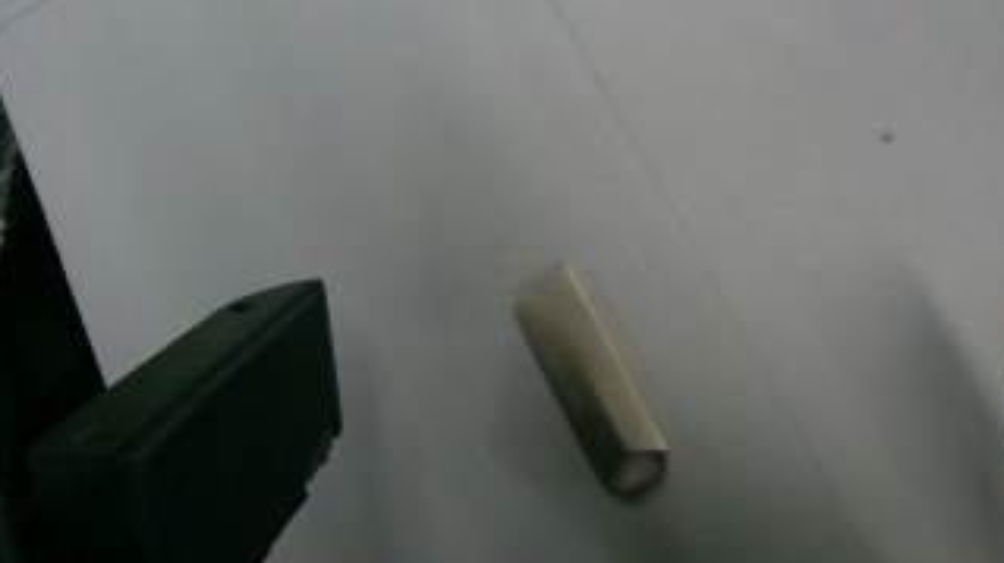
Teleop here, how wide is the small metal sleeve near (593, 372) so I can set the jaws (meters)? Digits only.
0.013
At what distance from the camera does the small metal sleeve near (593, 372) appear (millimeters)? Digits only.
114
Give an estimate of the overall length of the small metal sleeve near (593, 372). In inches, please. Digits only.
1.6
